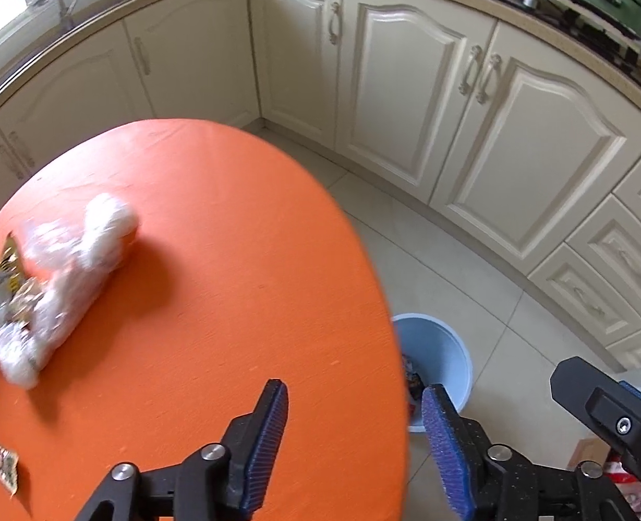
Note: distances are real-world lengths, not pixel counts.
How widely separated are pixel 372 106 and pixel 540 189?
1.674 ft

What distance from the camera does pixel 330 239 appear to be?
19.3 cm

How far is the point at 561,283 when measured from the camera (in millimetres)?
772

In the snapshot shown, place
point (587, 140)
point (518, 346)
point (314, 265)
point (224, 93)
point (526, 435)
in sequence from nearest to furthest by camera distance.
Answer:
point (314, 265)
point (587, 140)
point (526, 435)
point (518, 346)
point (224, 93)

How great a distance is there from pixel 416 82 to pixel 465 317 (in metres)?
0.671

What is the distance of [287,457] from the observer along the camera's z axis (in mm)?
131

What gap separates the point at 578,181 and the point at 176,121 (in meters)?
0.773

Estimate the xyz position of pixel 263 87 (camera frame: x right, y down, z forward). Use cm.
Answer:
(-22.7, -65.9, 110.3)

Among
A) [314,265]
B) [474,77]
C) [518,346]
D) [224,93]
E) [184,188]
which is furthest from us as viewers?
[224,93]

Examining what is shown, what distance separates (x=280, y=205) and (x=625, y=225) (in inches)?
31.11

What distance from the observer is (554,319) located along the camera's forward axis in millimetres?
868

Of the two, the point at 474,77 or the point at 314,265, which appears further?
the point at 474,77

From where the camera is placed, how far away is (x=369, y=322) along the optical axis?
0.165 m

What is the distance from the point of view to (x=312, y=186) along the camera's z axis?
0.217 m

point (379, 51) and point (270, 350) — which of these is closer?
point (270, 350)

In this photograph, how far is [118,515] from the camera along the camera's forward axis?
4.5 cm

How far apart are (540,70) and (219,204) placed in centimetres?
66.4

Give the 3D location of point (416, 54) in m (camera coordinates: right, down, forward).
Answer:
(0.211, -0.508, 0.647)

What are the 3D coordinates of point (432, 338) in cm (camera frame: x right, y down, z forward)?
(24.6, 16.9, 67.3)

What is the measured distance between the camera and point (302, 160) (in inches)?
47.49

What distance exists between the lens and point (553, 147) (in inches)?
22.15

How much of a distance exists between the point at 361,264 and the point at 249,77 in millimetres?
1145

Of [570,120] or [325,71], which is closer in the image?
[570,120]
